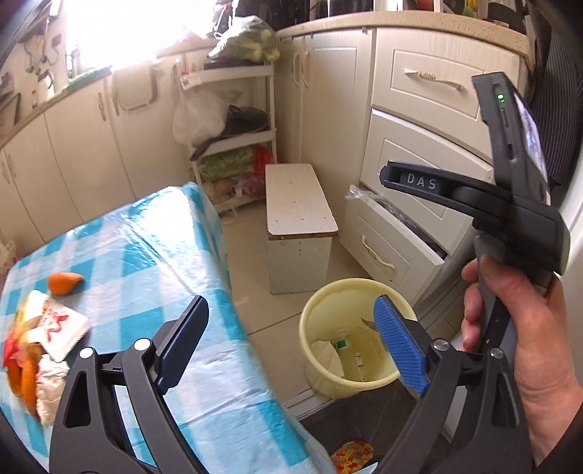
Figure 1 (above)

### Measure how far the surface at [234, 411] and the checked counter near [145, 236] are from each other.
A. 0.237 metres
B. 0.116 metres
A

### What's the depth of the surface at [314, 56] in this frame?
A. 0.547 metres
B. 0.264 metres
A

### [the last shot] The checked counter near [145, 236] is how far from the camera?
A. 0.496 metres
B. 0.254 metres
B

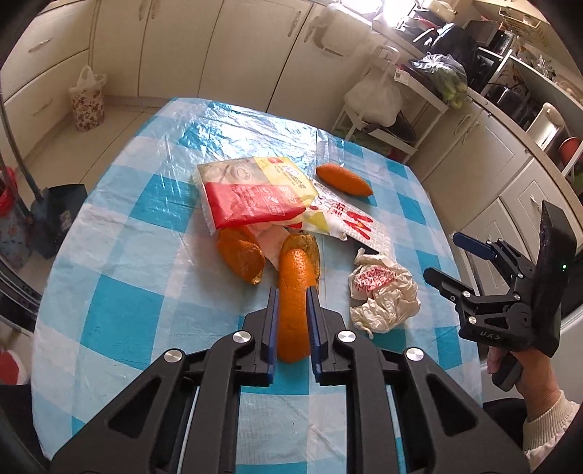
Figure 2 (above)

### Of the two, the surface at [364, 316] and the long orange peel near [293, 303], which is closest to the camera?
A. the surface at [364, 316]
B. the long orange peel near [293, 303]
B

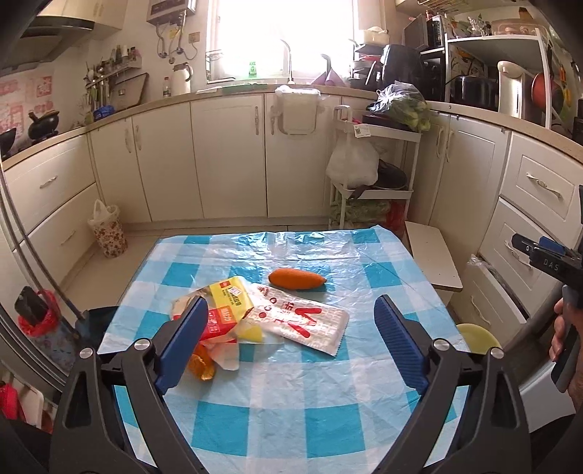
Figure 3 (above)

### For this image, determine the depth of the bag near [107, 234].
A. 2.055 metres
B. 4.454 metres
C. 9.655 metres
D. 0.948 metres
D

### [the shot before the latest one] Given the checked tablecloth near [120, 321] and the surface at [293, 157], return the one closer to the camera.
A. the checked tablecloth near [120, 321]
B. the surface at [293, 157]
A

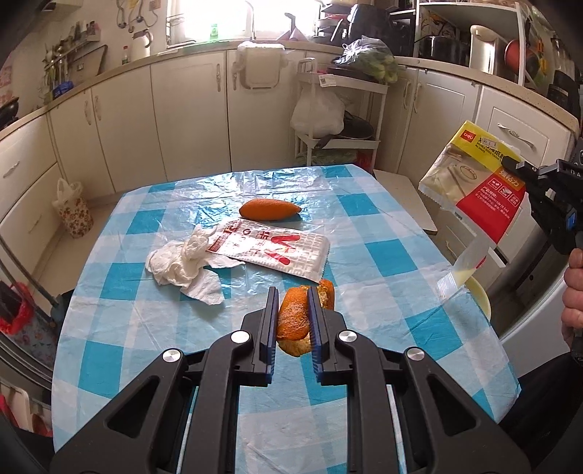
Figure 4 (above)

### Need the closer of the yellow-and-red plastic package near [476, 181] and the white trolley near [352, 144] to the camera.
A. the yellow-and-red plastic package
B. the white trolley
A

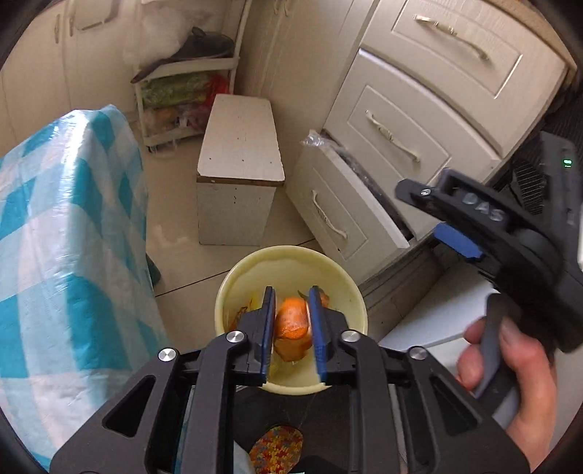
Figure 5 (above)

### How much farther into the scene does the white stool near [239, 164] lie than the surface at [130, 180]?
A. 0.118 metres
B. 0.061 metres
A

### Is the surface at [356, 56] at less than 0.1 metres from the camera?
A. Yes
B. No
B

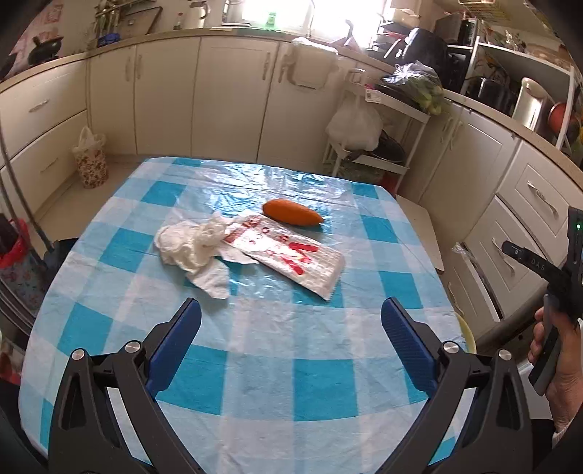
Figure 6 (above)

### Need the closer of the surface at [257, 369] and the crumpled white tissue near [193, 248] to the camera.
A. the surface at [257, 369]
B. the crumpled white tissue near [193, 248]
A

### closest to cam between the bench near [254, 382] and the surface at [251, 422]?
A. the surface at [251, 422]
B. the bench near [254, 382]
A

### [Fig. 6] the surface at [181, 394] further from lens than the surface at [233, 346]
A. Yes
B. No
B

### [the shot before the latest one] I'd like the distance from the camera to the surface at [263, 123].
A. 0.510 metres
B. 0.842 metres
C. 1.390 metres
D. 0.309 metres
A

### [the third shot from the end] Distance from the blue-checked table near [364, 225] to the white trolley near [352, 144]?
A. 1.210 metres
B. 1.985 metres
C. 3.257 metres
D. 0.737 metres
D

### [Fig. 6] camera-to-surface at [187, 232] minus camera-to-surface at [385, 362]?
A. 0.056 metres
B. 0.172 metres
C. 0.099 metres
A

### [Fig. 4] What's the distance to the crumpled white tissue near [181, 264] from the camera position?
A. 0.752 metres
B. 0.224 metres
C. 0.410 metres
B

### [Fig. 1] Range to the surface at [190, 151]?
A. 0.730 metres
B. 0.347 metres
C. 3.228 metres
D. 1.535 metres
A

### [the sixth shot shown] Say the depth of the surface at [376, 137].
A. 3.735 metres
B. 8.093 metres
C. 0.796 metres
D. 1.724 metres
C

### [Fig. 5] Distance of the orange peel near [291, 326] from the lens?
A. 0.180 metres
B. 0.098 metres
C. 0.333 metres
B

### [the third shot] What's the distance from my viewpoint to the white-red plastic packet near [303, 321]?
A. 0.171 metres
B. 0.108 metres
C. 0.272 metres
C

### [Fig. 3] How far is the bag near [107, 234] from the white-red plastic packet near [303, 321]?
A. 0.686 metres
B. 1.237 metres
B

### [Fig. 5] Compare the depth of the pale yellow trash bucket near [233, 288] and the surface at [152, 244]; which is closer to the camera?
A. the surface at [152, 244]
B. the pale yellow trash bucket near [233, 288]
B

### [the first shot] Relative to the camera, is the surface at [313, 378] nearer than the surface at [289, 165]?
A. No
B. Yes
B

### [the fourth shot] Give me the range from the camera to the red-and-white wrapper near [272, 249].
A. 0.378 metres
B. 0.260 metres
B

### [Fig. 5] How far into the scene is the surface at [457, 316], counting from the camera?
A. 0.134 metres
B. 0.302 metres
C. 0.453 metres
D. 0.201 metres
B

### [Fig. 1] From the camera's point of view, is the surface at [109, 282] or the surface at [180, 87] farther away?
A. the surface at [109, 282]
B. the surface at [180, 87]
B

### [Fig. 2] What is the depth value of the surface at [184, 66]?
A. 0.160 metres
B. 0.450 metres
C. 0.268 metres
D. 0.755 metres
D

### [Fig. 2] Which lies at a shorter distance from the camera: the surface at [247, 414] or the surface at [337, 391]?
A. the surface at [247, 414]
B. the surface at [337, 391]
A

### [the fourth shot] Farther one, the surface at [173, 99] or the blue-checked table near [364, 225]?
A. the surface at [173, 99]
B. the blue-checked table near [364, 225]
A

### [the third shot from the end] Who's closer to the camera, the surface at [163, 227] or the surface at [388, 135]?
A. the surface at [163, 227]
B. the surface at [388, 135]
A

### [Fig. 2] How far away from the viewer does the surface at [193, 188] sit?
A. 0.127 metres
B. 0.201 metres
B

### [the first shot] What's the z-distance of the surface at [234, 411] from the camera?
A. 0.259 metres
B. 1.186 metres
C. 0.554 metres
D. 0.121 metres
D

